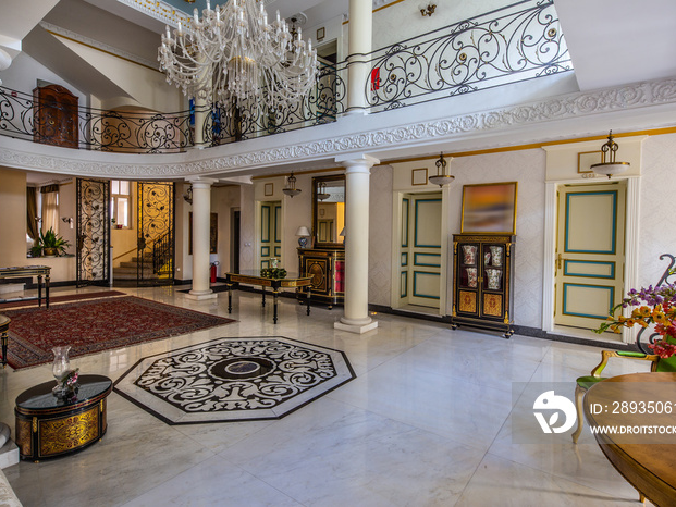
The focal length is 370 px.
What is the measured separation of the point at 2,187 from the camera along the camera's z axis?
897cm

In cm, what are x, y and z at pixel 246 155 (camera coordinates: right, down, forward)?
(-177, -191, 728)

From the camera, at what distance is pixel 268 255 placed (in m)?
10.3

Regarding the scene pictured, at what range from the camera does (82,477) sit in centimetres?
247

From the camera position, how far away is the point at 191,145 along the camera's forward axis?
9.04m

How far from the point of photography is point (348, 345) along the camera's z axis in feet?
18.1

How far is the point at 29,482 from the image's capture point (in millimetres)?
2415

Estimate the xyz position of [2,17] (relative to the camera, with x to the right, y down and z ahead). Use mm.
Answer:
(-2162, -1521, 2428)

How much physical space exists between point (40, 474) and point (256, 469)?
1414 millimetres

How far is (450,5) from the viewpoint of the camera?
7017mm

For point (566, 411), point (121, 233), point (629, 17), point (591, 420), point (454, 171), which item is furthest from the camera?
point (121, 233)

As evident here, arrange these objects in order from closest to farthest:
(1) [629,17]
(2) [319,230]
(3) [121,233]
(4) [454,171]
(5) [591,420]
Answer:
(5) [591,420], (1) [629,17], (4) [454,171], (2) [319,230], (3) [121,233]

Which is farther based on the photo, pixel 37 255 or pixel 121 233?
pixel 121 233

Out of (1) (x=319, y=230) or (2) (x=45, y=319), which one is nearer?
(2) (x=45, y=319)

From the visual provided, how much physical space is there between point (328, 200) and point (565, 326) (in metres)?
5.38

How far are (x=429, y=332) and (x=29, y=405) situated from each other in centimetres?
524

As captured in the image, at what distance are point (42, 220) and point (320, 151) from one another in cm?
1099

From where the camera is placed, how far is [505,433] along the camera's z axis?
3.07 meters

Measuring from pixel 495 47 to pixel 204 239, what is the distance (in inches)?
284

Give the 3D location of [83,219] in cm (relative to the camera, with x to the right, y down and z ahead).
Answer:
(-723, -97, 1067)

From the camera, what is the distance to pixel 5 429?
9.03 ft

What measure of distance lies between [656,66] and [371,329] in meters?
4.82

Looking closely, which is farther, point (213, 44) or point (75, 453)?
point (213, 44)
